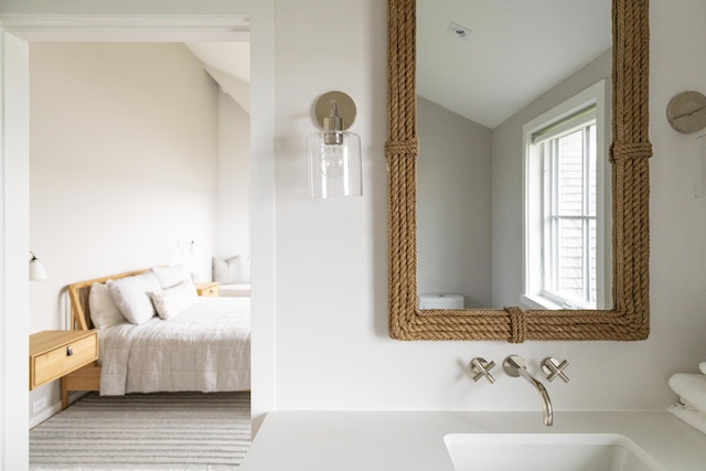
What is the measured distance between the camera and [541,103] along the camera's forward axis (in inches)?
48.4

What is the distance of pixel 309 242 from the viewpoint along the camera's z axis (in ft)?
4.07

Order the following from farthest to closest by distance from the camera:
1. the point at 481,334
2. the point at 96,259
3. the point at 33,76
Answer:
the point at 96,259 → the point at 33,76 → the point at 481,334

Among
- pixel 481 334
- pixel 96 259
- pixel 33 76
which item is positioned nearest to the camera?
pixel 481 334

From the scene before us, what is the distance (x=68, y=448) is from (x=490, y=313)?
2618 millimetres

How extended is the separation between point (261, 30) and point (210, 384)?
2.50m

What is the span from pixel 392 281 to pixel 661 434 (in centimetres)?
78

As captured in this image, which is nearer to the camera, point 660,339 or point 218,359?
point 660,339

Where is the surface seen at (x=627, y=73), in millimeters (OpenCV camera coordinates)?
(772, -456, 1192)

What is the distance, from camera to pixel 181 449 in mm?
2471

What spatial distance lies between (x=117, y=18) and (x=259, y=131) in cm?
54

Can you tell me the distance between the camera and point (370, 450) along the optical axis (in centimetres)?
101

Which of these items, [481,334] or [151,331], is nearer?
[481,334]

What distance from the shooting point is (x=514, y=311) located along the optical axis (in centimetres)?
120

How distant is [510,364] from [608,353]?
0.30m

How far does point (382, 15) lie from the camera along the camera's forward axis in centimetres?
123

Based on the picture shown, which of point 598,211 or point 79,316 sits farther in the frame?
point 79,316

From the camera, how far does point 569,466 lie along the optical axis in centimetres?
109

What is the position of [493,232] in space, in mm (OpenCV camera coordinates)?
(412, -10, 1240)

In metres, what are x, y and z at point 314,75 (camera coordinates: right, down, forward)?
(-0.11, -0.47, 1.24)

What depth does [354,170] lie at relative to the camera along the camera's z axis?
1.19 meters

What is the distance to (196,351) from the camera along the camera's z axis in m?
3.00

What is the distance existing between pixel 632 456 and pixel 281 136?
124cm
